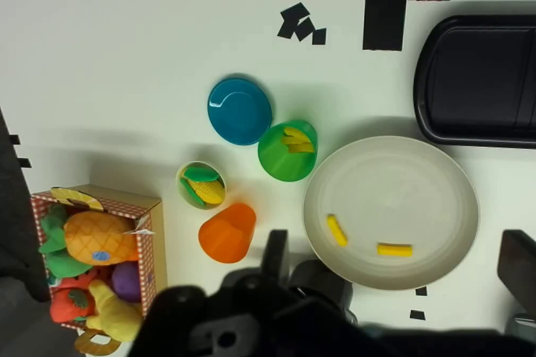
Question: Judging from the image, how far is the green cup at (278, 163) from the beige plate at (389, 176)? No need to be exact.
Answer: Close to 160 millimeters.

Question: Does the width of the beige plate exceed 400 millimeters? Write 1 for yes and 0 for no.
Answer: 0

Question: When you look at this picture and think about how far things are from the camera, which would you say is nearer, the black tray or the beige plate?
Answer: The black tray is closer to the camera.

